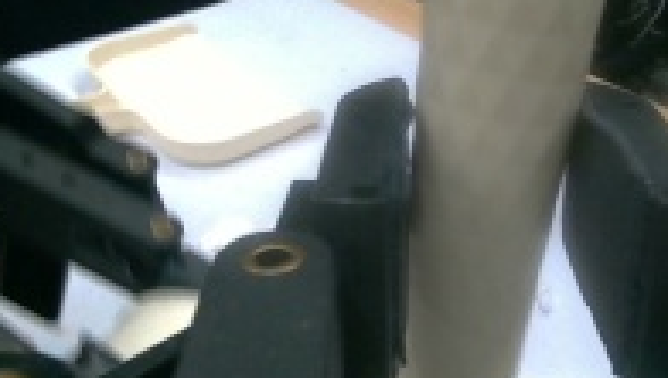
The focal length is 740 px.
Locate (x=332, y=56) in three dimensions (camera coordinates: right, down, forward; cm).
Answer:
(0.0, -10.7, 59.4)

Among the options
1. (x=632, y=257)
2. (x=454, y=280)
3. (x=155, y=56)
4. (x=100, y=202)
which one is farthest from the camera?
(x=155, y=56)

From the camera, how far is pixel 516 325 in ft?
0.351

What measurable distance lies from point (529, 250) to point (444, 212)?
0.043 feet

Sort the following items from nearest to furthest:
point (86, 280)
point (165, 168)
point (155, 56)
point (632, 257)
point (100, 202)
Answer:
1. point (632, 257)
2. point (100, 202)
3. point (86, 280)
4. point (165, 168)
5. point (155, 56)

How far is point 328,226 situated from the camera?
80mm

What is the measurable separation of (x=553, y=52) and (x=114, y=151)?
0.452 feet

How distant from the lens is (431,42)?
8.9 cm

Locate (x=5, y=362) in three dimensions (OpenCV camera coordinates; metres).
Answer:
(-0.028, 0.015, 0.068)

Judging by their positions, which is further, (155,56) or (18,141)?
(155,56)

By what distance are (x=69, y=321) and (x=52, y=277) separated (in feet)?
0.579

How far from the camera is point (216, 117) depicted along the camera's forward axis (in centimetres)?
51.6

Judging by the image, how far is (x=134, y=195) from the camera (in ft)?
0.627

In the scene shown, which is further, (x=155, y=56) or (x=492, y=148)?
(x=155, y=56)

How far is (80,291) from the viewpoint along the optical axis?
387 millimetres

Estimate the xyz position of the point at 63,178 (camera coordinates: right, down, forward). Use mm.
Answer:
(-63, -3, 186)

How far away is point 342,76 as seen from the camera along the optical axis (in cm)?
56.7

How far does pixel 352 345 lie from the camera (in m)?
0.083

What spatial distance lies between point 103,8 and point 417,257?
1269 mm

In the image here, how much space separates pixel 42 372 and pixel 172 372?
0.046 feet

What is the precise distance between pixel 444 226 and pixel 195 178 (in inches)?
14.92

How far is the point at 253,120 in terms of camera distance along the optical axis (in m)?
0.513

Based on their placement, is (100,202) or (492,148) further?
(100,202)
